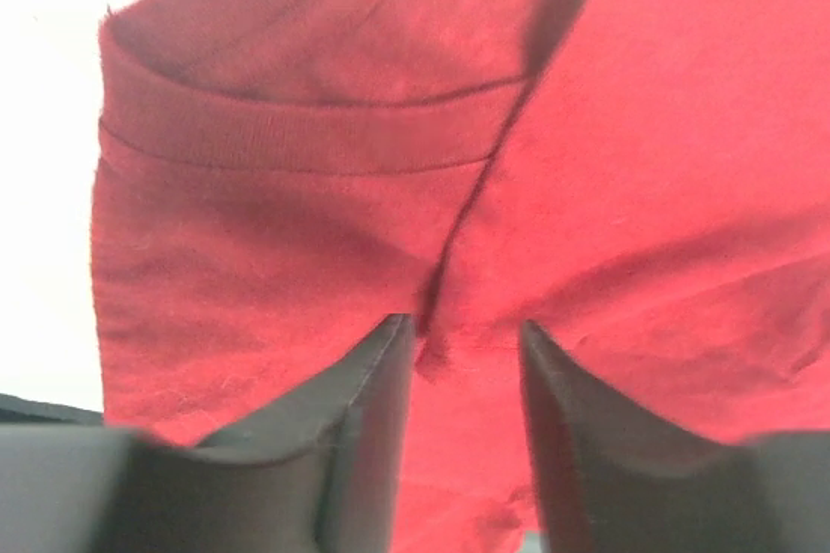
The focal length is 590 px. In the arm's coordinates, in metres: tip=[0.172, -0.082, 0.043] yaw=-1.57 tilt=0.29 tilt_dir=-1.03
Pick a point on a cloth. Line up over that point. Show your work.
Cloth: at (713, 196)
Where the gripper would land: (436, 254)
Offset right in the picture ≈ 0.086 m
Offset up in the picture ≈ 0.008 m
Picture right, in the arm's axes = (cos(yaw), sin(yaw)) = (cos(-1.57), sin(-1.57)) = (0.001, -1.000)
Picture up, in the arm's axes = (-sin(yaw), cos(yaw)) = (1.000, 0.001)
Move = offset right × picture right + offset up × picture up = 0.086 × (0.001, -1.000) + 0.008 × (1.000, 0.001) = (0.008, -0.086) m
New position = tip + move = (0.172, -0.082) + (0.008, -0.086) = (0.180, -0.168) m
Distance to move = √(0.008² + (-0.086)²) = 0.086 m
Lined up before the move (within 0.02 m)? 0.086 ≥ 0.02, so no
